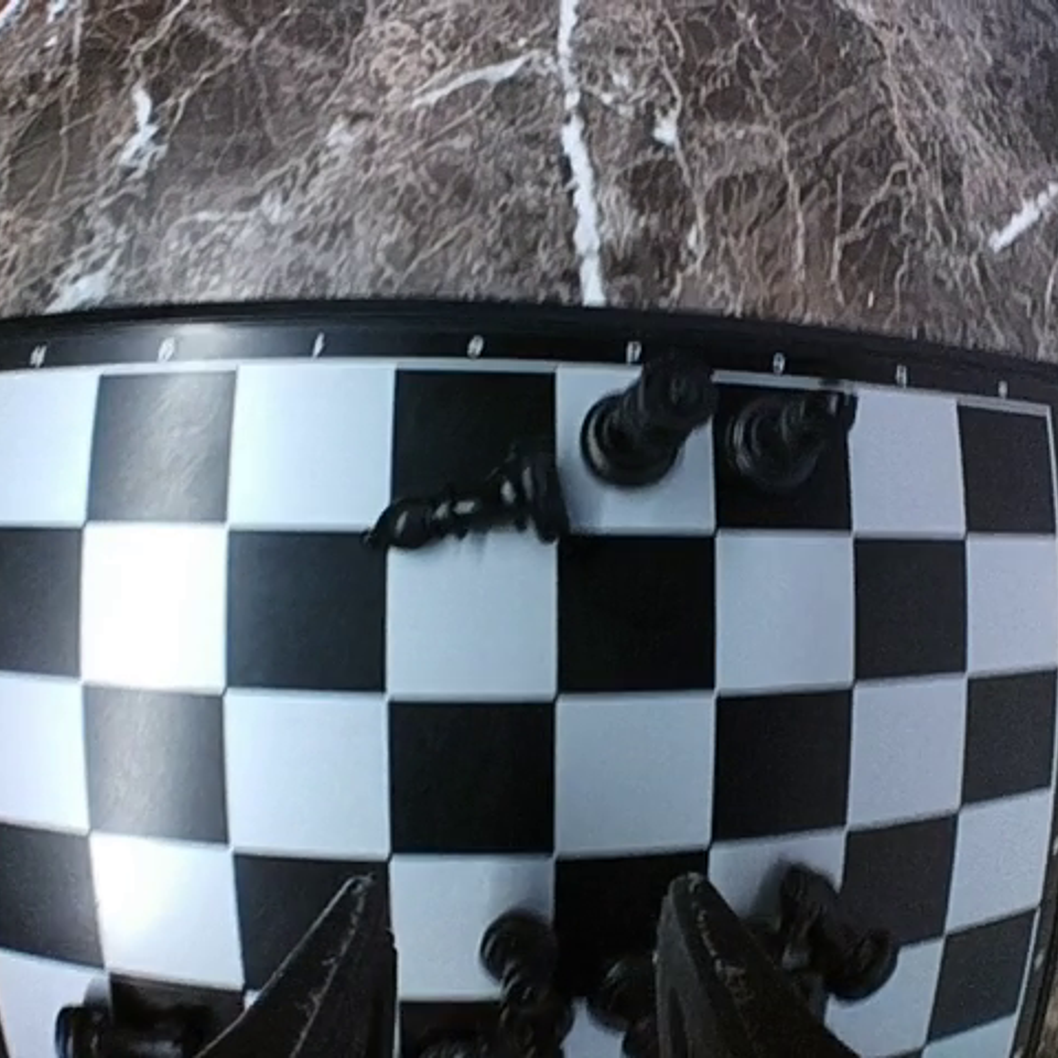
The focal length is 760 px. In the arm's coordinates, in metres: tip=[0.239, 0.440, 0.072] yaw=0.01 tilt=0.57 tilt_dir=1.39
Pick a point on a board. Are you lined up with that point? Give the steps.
Board: pixel (468, 772)
Where the gripper would land: (499, 829)
Error right in the image ≈ -0.005 m
Error up in the image ≈ 0.011 m
Image right, in the arm's axes = (cos(yaw), sin(yaw)) = (cos(0.01), sin(0.01)) = (1.000, 0.010)
Image up, in the arm's axes = (-sin(yaw), cos(yaw)) = (-0.010, 1.000)
Move = error right · image right + error up · image up = -0.005 · (1.000, 0.010) + 0.011 · (-0.010, 1.000) = (-0.005, 0.011) m
Goal = tip + move = (0.239, 0.440) + (-0.005, 0.011) = (0.234, 0.451) m
Distance to move = √((-0.005)² + 0.011²) = 0.012 m
Lined up (within 0.02 m)? 0.012 < 0.02, so yes
